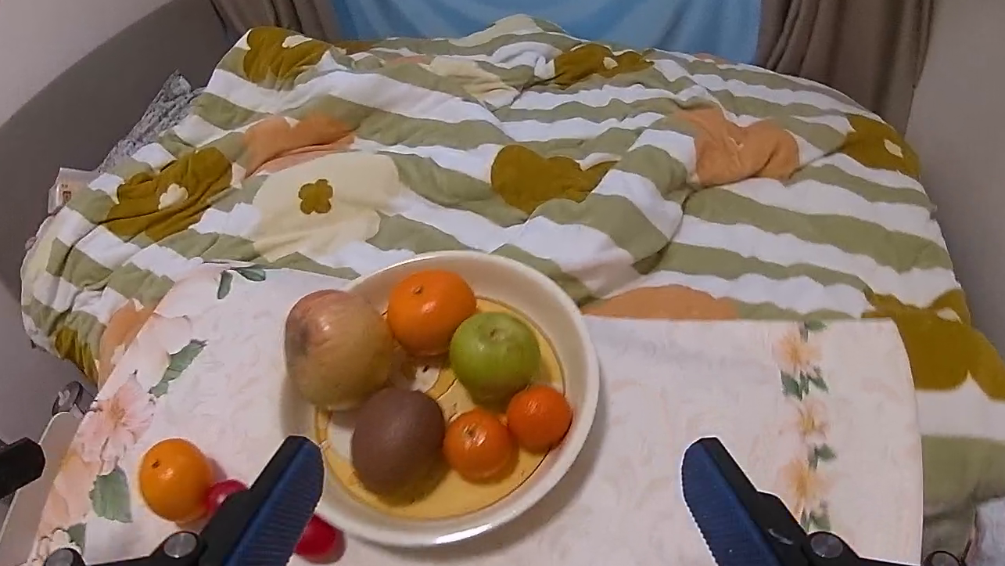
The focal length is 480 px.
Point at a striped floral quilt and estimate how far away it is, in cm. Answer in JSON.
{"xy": [498, 170], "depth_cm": 68.7}
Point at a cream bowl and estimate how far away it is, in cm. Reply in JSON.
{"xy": [576, 445], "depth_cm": 23.6}
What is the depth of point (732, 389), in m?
0.28
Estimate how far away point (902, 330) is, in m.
0.39
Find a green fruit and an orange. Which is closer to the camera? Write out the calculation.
Green fruit: pixel (496, 357), depth: about 25.7 cm
Orange: pixel (432, 310), depth: about 28.9 cm
Depths: 25.7 < 28.9
Answer: green fruit
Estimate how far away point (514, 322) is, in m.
0.27
